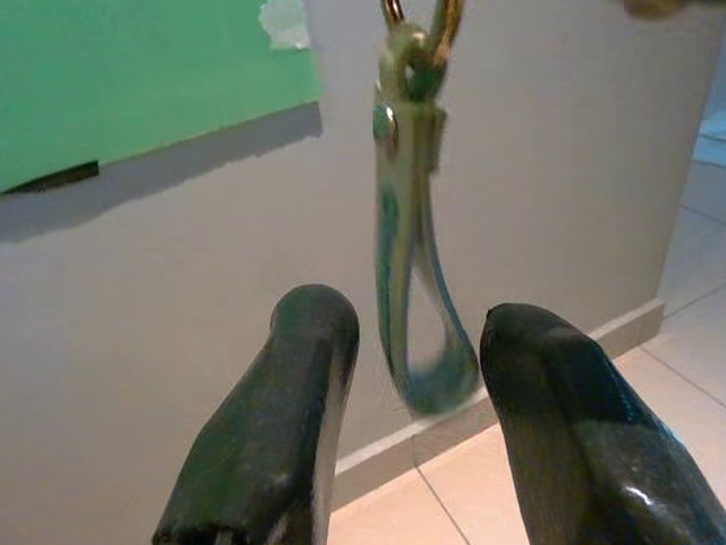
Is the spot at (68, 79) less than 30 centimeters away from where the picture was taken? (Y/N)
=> N.
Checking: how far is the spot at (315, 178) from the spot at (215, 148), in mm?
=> Roughly 118 millimeters.
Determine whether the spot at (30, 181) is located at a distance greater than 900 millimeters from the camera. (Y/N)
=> N.
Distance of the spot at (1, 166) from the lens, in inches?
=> Roughly 17.7 inches.
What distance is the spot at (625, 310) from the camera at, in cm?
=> Roughly 105.6 centimeters.
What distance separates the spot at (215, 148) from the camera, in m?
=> Roughly 0.535 meters.
